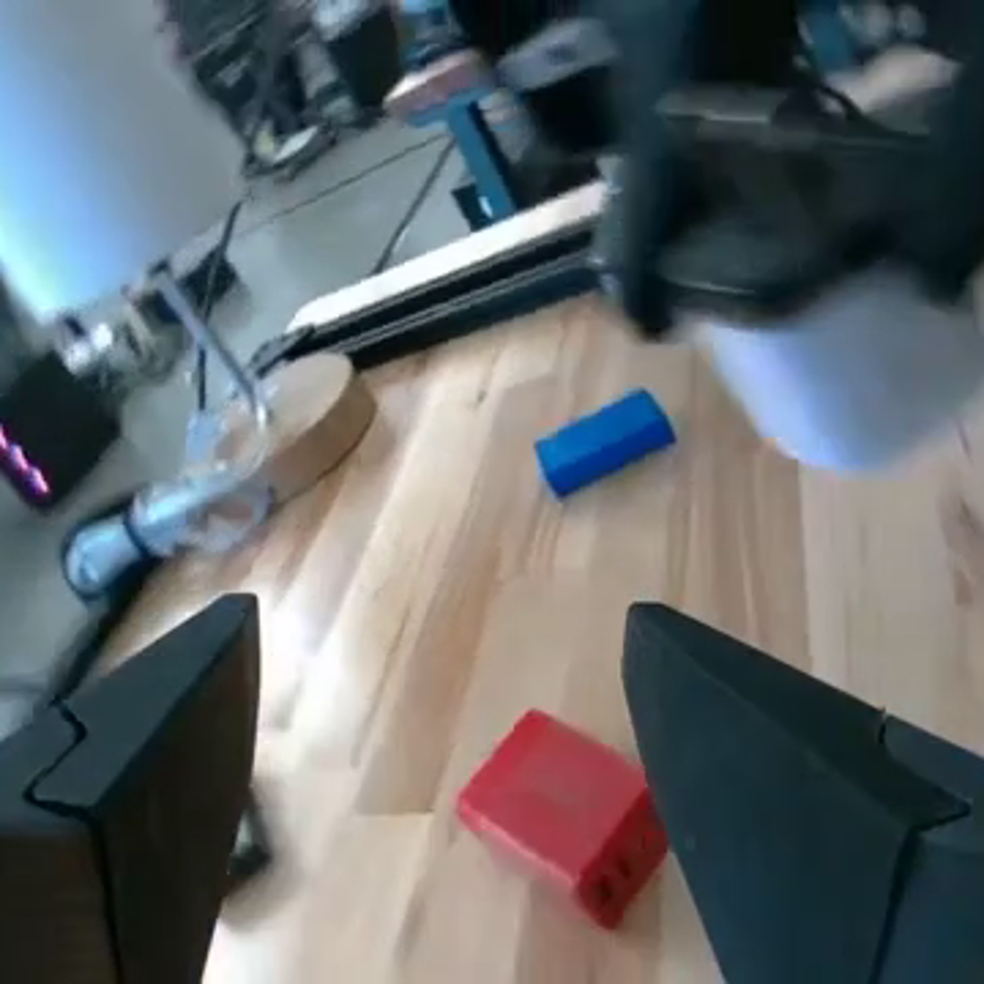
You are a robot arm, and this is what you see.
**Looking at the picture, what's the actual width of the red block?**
Around 4.3 cm

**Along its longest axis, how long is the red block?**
Around 6.0 cm

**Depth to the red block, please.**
Around 27.6 cm

